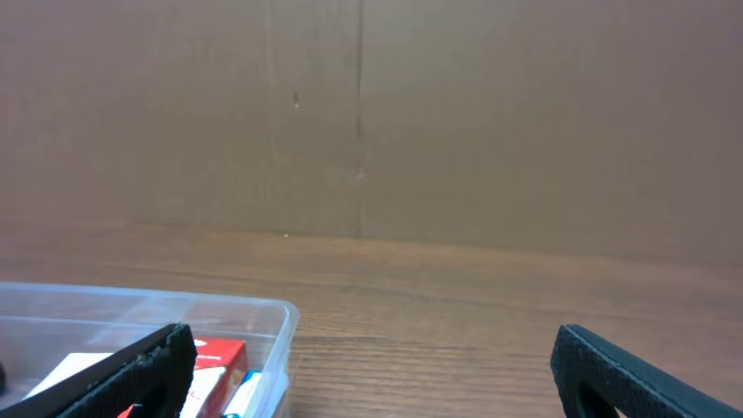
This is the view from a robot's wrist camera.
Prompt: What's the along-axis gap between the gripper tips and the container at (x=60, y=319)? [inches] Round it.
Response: approximately 7 in

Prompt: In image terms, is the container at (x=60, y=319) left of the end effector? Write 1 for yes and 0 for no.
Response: 1

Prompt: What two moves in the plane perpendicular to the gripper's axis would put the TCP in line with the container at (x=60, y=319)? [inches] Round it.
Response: left by 11 in, then down by 6 in

